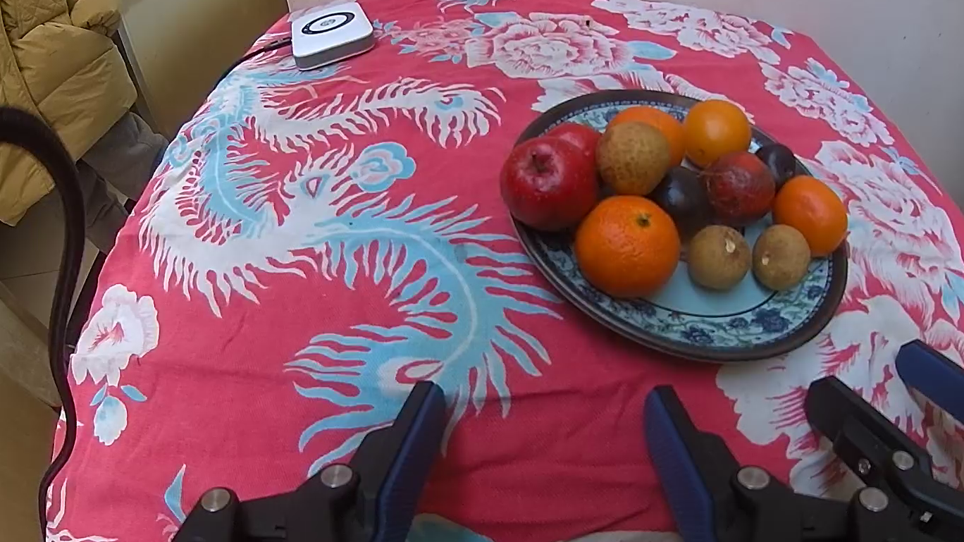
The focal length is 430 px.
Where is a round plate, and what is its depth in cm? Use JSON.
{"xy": [745, 322], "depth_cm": 14.2}
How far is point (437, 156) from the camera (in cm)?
18.9
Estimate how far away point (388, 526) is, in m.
0.068
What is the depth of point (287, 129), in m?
0.199
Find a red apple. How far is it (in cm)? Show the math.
Position in the image: (550, 182)
Opposite edges: (499, 183), (597, 183)
Apparent span = 597 - 499 = 98 px
Actual span ~ 3.1 cm
Distance from the camera = focal length * actual span / apparent span = 430 * 3.1 / 98 = 13.6 cm
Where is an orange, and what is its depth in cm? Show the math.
Position in the image: (628, 242)
Opposite edges: (591, 211), (664, 283)
Apparent span = sqrt((664 - 591)**2 + (283 - 211)**2) = 103 px
Actual span ~ 3.2 cm
Distance from the camera = focal length * actual span / apparent span = 430 * 3.2 / 103 = 13.4 cm
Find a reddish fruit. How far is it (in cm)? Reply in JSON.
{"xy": [737, 182], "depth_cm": 15.1}
